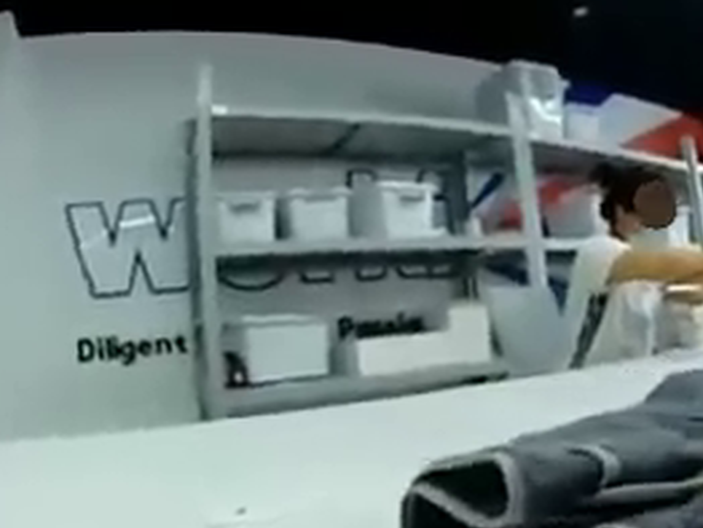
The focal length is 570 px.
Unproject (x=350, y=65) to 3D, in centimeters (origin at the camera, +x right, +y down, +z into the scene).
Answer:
(-2.2, -116.0, 318.7)

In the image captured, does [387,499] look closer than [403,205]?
Yes

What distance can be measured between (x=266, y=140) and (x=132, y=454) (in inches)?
83.88

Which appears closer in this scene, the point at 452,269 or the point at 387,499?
the point at 387,499

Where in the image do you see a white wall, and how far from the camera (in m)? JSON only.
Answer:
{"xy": [38, 269], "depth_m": 2.365}

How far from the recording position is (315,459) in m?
0.575

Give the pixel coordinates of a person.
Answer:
(634,258)

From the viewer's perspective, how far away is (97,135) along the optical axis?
8.465 ft

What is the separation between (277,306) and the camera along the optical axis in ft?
9.174

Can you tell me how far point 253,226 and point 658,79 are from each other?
3.424 metres

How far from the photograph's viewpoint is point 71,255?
2447mm

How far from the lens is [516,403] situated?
2.738 feet

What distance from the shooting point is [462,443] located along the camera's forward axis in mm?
595

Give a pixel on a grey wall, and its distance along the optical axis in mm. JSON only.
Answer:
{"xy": [38, 196], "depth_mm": 2414}

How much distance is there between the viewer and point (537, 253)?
2.555m

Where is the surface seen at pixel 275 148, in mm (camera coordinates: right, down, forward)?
(-381, -574, 2774)

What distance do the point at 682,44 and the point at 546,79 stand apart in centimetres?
142.1

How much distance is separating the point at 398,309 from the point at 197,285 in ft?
3.537

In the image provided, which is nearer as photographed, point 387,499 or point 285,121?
point 387,499

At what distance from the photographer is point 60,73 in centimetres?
253.1
